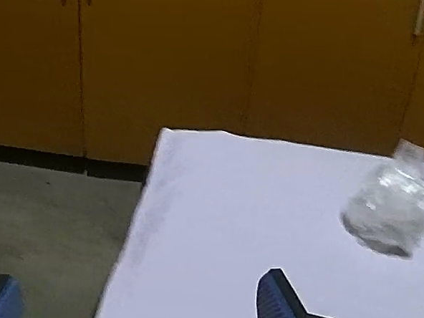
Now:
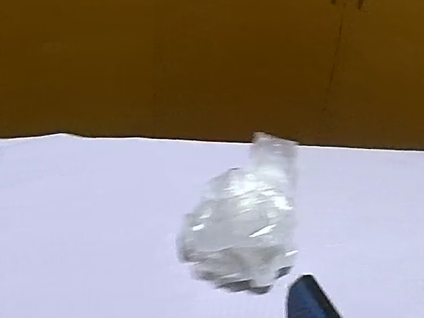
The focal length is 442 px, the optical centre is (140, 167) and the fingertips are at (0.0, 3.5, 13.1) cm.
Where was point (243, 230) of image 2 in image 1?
[405, 207]
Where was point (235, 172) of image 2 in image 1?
[387, 169]
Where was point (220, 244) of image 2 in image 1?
[385, 218]
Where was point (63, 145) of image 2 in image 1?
[229, 141]
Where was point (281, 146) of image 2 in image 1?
[420, 154]
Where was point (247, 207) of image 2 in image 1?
[407, 191]
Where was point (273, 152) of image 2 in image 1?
[412, 158]
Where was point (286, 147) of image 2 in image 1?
[422, 156]
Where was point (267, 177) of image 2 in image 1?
[412, 175]
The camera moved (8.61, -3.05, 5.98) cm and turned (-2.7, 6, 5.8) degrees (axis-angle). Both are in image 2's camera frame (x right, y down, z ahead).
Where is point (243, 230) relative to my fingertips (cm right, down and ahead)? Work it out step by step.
Match in image 1: (405, 207)
Lens distortion: too large to triangulate
Depth by eye ≈ 19.5 cm
Right of the camera ≈ 4.7 cm
Down from the camera ≈ 2.9 cm
Offset = (right, down, depth) - fingertips = (4.7, 2.9, 19.5) - (0.0, 3.5, 13.1) = (4.7, -0.6, 6.4) cm
If I closed now, would that point be between the fingertips? no
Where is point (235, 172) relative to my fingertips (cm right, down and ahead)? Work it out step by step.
Match in image 1: (387, 169)
Lens distortion: too large to triangulate
Depth by eye ≈ 21.8 cm
Right of the camera = (x - centre x) * depth / focal length = (235 - 140) * 21.8 / 442 = 4.7 cm
Down from the camera = (y - centre y) * depth / focal length = (172 - 167) * 21.8 / 442 = 0.2 cm
Offset = (right, down, depth) - fingertips = (4.7, 0.2, 21.8) - (0.0, 3.5, 13.1) = (4.7, -3.3, 8.7) cm
If I closed now, would that point be between the fingertips? no
